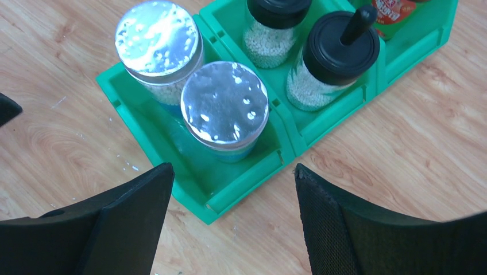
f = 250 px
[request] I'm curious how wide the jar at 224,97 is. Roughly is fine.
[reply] 6 cm
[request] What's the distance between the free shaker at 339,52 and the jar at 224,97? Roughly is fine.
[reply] 12 cm
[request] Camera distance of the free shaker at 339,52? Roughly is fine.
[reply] 21 cm
